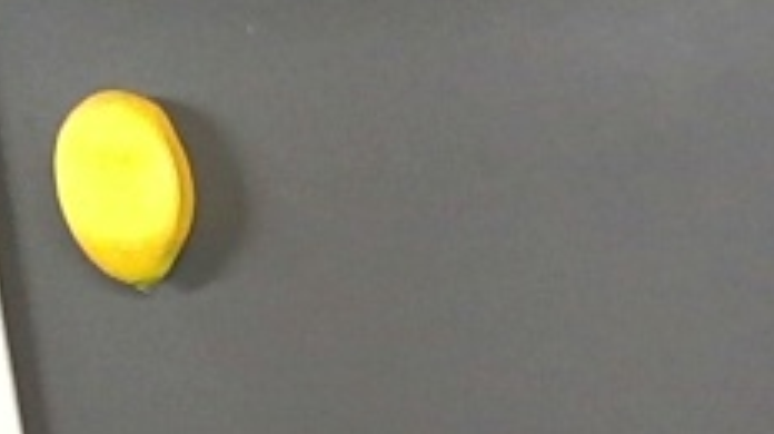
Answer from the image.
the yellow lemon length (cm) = 8
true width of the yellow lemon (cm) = 6
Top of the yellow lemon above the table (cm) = 4
